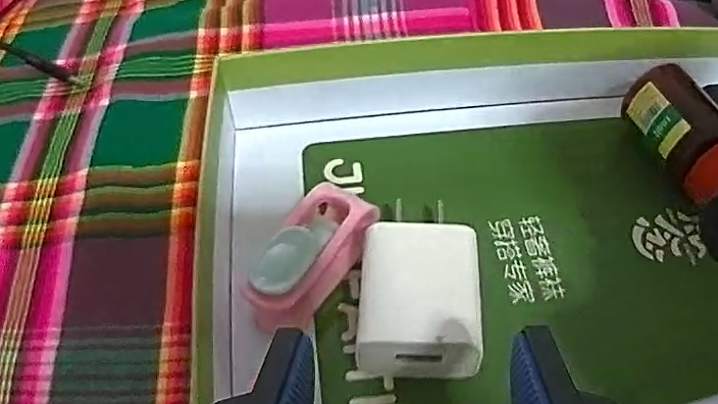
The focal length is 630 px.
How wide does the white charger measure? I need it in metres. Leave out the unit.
0.032
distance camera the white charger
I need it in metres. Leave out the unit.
0.163
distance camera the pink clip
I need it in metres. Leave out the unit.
0.162
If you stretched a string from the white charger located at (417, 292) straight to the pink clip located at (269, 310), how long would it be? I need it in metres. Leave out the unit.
0.039
